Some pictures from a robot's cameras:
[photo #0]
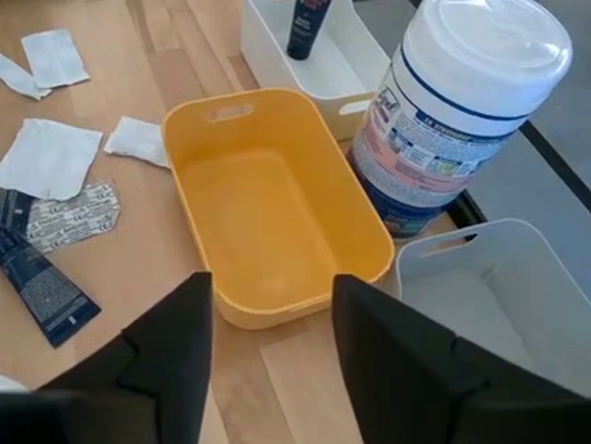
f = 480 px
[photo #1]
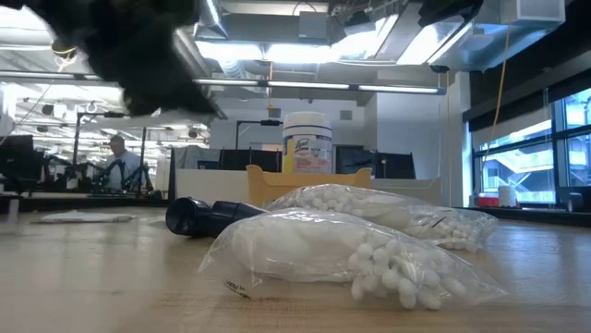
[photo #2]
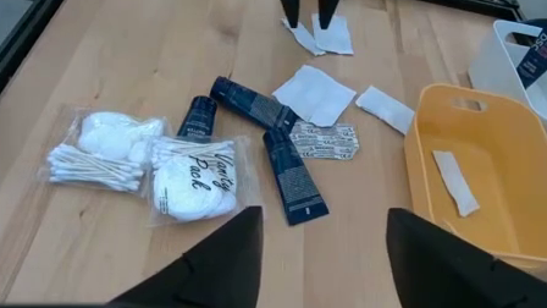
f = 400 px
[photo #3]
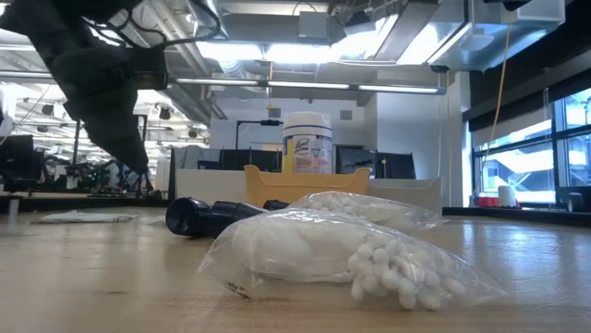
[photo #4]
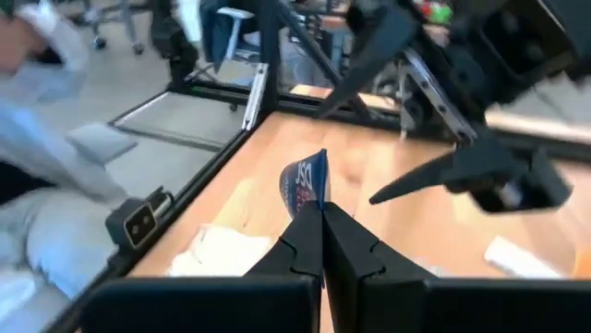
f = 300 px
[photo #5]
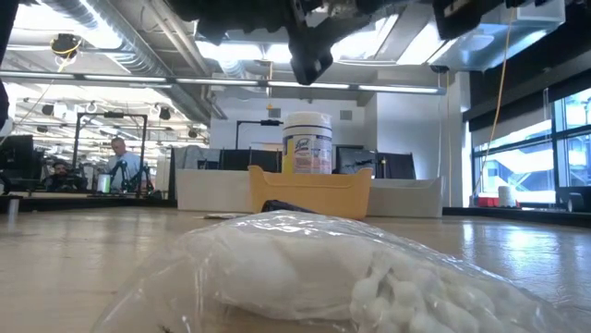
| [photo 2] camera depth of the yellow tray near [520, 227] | 42 cm. |
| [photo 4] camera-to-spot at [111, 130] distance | 78 cm. |
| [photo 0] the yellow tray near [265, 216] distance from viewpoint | 46 cm. |
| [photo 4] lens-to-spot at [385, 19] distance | 18 cm. |
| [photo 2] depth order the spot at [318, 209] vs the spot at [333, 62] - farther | The spot at [333, 62]. |
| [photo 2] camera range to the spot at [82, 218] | 36 cm. |
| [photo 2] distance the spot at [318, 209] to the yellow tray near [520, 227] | 23 cm. |
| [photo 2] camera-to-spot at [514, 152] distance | 45 cm. |
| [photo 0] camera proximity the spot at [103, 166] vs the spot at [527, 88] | The spot at [527, 88]. |
